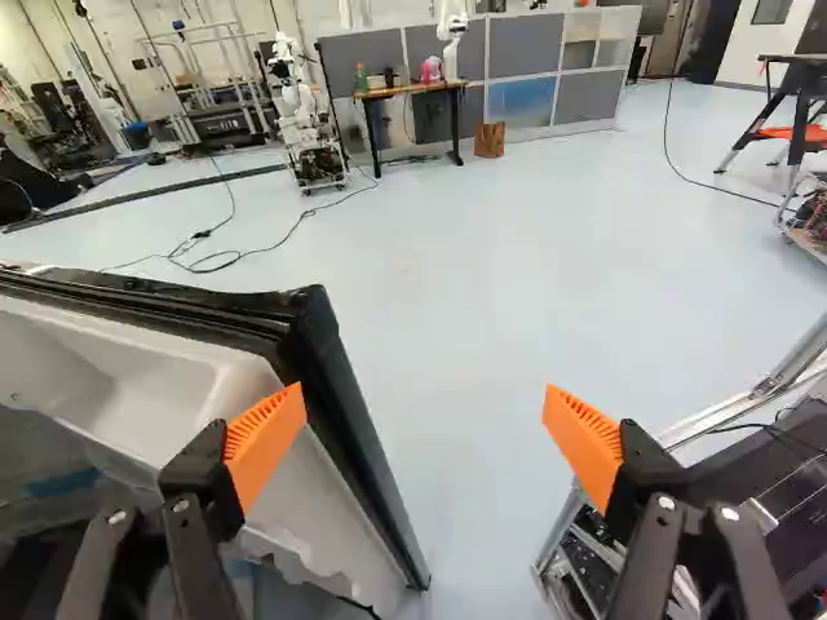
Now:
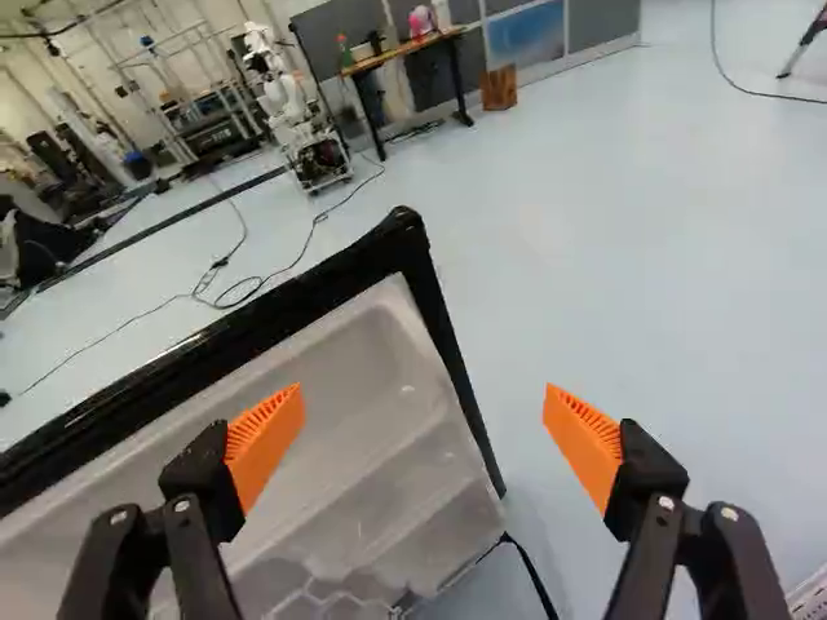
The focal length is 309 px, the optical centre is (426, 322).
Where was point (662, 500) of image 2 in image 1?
on the gripper
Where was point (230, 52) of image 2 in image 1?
[257, 53]
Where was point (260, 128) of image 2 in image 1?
[268, 126]
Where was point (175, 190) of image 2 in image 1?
[169, 165]
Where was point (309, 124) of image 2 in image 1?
[316, 131]
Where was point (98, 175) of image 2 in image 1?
[95, 135]
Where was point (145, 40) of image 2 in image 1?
[176, 24]
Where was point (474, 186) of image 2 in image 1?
[451, 212]
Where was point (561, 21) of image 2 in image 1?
[551, 96]
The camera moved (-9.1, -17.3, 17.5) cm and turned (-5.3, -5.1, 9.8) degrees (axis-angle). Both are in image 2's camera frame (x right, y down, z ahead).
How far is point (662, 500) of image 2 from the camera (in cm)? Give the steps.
Match in image 1: it moves with the camera, so can't triangulate
Depth ≈ 10.6 cm
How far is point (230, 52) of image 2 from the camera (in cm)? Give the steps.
Match in image 1: (257, 53)
Lens distortion: too large to triangulate
Depth ≈ 445.1 cm
